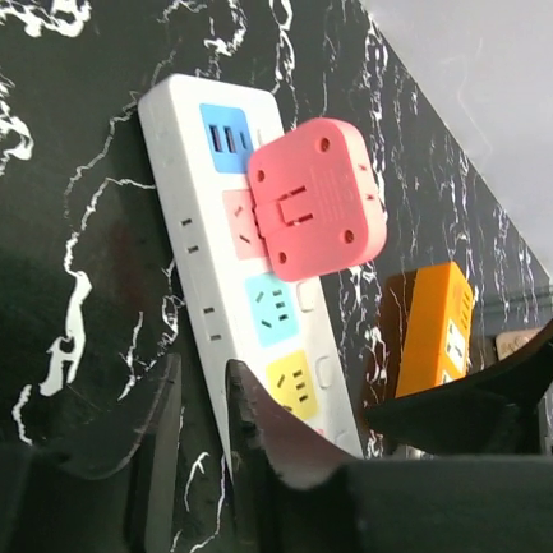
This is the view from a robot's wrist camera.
If the robot picked up the orange power strip and carried it to the pink block-shaped plug, would that object end up farther from the camera or closer to it than where it started? Format: JSON

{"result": "closer"}

Picture-wise, is the pink block-shaped plug up or down from the orange power strip? Format: JSON

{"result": "up"}

The orange power strip stays where it is. Does the pink block-shaped plug need to be moved left or right to reach it? Format: JSON

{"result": "right"}

